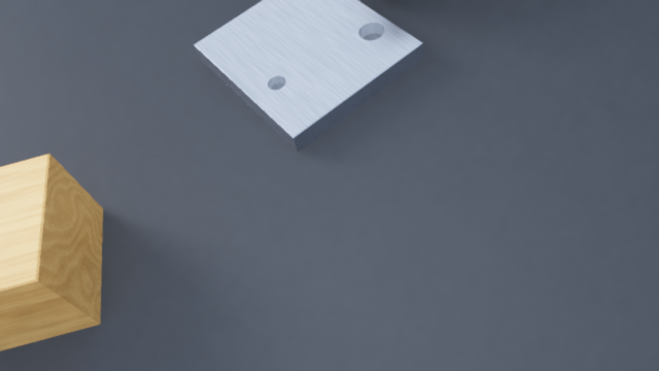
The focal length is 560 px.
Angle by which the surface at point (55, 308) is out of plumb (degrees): 0
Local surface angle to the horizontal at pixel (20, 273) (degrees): 0
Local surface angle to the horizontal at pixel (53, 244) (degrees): 90
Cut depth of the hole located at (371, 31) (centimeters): 1
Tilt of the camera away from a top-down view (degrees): 34
